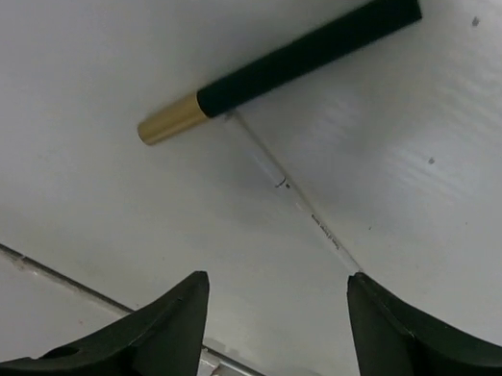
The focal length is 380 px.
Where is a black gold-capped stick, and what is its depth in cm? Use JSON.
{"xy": [306, 50], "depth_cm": 14.5}
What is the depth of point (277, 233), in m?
0.216
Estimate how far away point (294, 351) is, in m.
0.289
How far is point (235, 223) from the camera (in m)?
0.219
